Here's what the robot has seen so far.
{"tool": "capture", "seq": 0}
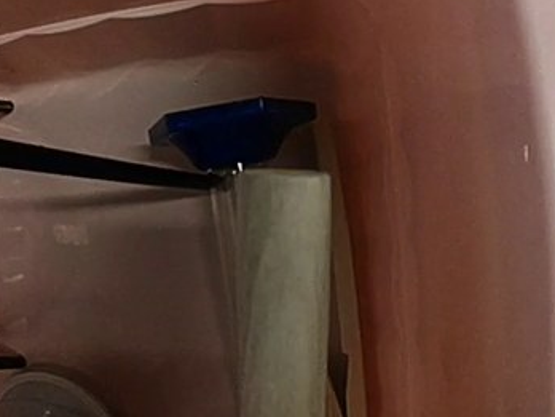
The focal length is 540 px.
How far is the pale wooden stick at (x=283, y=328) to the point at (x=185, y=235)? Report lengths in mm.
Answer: I'd say 132 millimetres.
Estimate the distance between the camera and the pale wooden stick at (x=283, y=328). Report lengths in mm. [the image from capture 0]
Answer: It's 82 millimetres away.
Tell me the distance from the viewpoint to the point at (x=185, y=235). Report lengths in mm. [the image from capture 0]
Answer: The point at (x=185, y=235) sits about 209 millimetres away.
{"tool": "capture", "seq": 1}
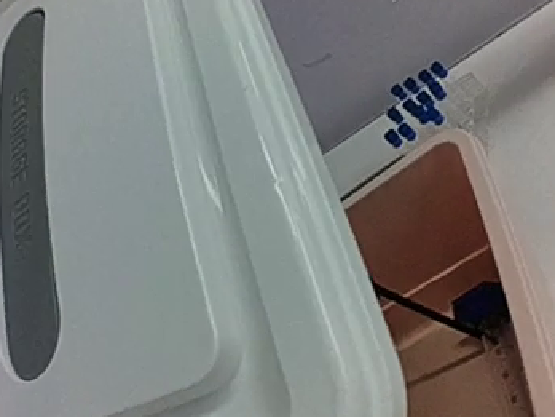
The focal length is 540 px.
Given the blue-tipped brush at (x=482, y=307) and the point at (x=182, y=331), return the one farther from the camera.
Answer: That would be the blue-tipped brush at (x=482, y=307).
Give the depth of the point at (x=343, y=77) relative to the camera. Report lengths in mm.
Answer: The depth is 777 millimetres.
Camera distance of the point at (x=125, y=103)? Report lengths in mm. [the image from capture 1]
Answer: Around 172 millimetres.
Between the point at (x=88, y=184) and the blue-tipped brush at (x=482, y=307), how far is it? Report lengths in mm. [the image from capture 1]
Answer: About 305 millimetres apart.
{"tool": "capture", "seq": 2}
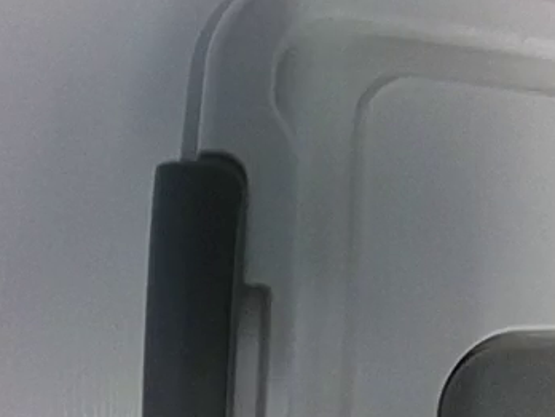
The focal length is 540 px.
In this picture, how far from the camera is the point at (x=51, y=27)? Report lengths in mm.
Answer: Roughly 275 millimetres from the viewpoint.
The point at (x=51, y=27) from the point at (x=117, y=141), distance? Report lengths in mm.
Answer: Around 80 millimetres, point to point.
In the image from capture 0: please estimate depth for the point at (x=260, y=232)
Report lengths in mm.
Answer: Its depth is about 81 millimetres.
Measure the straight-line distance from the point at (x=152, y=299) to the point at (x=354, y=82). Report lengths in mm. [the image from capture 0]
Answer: Around 113 millimetres.
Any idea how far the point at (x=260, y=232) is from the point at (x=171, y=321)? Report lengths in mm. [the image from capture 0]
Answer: Around 138 millimetres.
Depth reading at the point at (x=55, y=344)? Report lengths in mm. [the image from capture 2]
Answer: 258 millimetres from the camera.
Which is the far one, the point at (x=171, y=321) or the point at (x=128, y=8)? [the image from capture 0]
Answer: Probably the point at (x=171, y=321).
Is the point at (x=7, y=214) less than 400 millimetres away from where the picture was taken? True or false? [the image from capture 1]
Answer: true
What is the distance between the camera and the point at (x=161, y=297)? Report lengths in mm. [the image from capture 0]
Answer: 208 millimetres, roughly.
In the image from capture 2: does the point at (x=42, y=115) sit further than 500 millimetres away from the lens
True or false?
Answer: false
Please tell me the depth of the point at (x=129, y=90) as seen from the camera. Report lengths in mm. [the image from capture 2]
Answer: The depth is 272 millimetres.
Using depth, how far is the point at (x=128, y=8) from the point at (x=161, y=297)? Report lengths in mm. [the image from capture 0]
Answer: That's roughly 109 millimetres.
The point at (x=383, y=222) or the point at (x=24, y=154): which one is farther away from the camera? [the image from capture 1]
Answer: The point at (x=383, y=222) is the more distant one.
